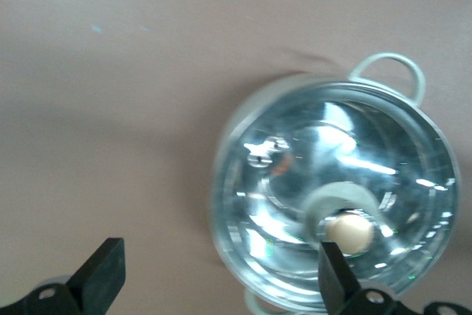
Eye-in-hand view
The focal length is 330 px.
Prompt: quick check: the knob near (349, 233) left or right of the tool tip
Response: right

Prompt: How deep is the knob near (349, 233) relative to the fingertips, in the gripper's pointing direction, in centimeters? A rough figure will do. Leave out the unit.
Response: 10

